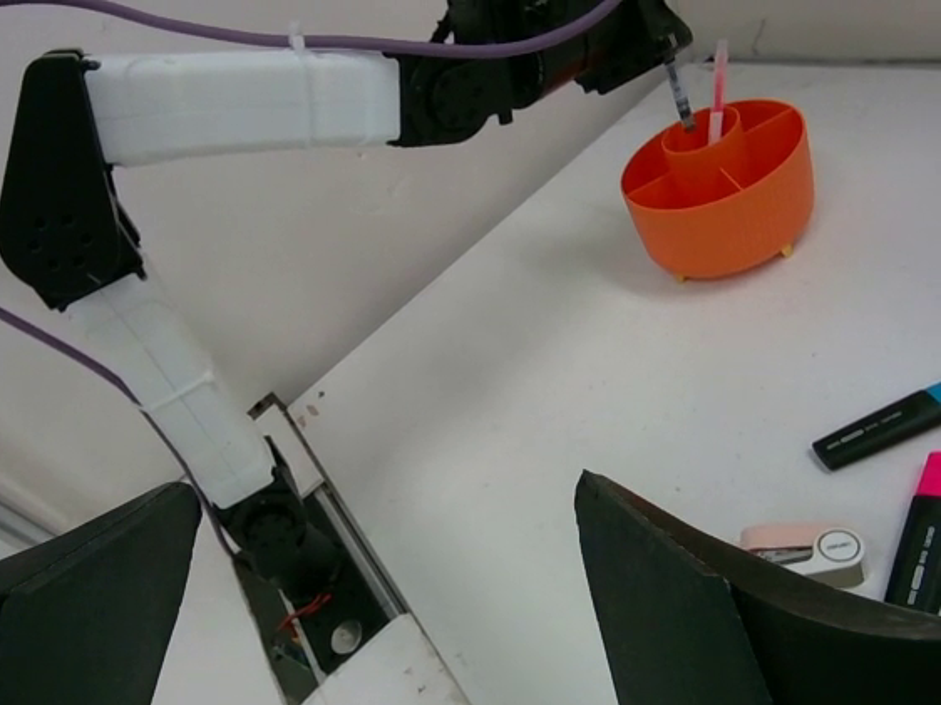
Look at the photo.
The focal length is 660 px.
Prompt: If this photo were rotated 90 degrees counterclockwise, would the pink-capped highlighter at (x=916, y=568) end up nearer the top or bottom?
Response: top

Prompt: As a diptych made by cutting this image in two, which panel omits the blue-capped highlighter at (x=910, y=417), left or right?
Response: left

Prompt: Treated as a south-up map, would the pink-capped highlighter at (x=916, y=568) lie to the south of the blue-capped highlighter at (x=910, y=417)?
Response: no

Prompt: If the picture were flipped upside down, would the pink-capped highlighter at (x=916, y=568) be below the blue-capped highlighter at (x=910, y=417)?
Response: no

